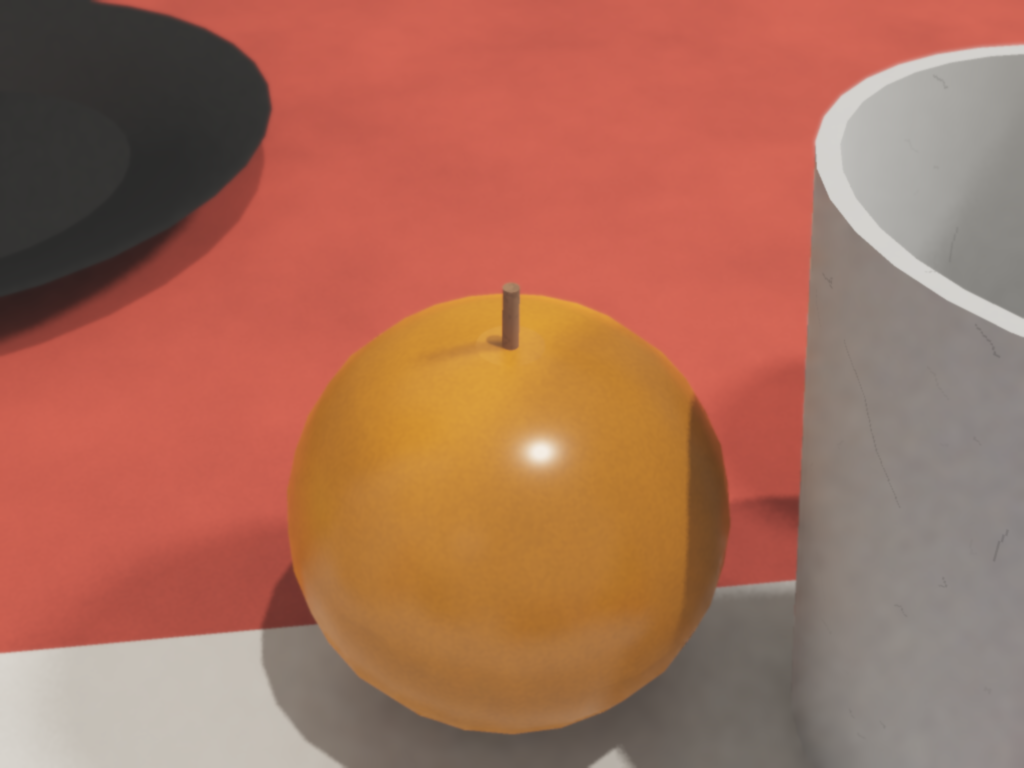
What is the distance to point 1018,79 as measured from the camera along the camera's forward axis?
17.3 centimetres

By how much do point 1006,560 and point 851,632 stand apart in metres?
0.04

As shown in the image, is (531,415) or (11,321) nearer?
(531,415)

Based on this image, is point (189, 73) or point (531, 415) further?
point (189, 73)

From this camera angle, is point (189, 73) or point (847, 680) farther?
point (189, 73)

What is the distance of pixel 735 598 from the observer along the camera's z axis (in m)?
0.23

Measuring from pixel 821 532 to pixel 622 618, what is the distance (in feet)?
0.10

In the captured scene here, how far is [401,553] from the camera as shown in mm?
164

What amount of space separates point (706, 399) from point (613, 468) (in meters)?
0.11

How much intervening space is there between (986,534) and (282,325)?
0.20 metres

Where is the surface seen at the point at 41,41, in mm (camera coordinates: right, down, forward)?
(-157, -115, 402)

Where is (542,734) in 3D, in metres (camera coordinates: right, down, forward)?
(0.005, 0.059, 0.201)

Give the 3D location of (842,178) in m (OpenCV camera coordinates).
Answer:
(0.039, -0.024, 0.141)

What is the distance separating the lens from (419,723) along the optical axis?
202 mm

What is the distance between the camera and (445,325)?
183 millimetres

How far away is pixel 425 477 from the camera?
0.16 meters

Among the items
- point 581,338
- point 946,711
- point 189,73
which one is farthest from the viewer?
point 189,73

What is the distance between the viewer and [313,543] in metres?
0.17

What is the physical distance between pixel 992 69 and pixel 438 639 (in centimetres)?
11.2

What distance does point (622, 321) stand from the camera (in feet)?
0.98

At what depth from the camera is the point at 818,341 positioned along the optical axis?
0.498 feet

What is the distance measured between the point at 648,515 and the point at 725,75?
11.17 inches

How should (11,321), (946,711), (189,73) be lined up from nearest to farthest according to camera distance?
1. (946,711)
2. (11,321)
3. (189,73)
